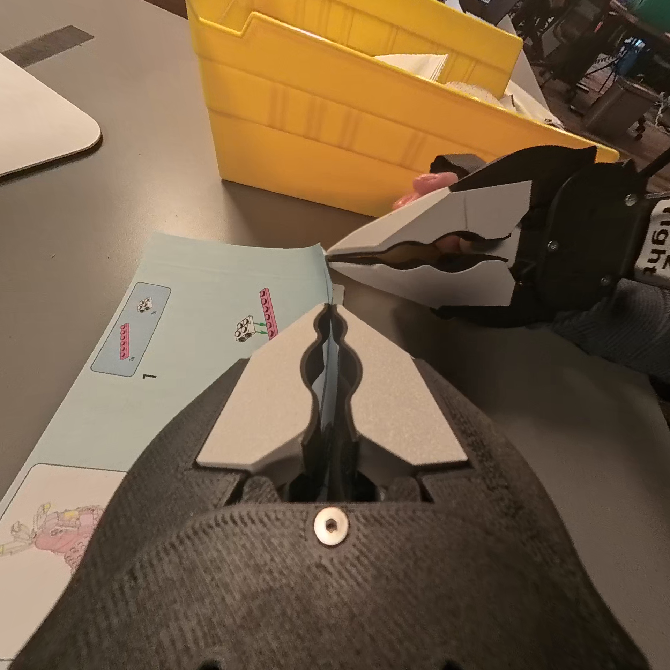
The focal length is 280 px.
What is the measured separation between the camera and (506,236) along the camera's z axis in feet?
0.473

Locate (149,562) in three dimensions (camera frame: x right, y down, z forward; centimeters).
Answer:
(-3.0, 3.7, 4.6)

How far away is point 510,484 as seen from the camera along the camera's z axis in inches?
2.38

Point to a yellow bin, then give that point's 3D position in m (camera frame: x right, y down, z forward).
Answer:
(326, 119), at (-0.005, -0.136, 0.178)

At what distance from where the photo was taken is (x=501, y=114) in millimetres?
171

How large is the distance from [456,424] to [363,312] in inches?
5.18

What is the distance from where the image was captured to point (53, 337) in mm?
139

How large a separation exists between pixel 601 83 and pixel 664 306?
561.7 cm

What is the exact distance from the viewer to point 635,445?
207mm

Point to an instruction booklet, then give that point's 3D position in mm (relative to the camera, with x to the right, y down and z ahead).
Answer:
(203, 312), at (-78, -14, 166)

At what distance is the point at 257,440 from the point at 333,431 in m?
0.091

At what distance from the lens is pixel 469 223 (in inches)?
5.44

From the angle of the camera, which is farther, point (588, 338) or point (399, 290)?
point (588, 338)

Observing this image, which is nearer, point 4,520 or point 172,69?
point 4,520

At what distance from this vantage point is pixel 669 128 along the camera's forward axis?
353.1 cm

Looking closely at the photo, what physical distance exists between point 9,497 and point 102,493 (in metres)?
0.030

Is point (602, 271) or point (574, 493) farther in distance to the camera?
point (574, 493)

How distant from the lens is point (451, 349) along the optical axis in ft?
0.670

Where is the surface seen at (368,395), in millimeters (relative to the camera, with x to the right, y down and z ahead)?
(10, 18, 82)
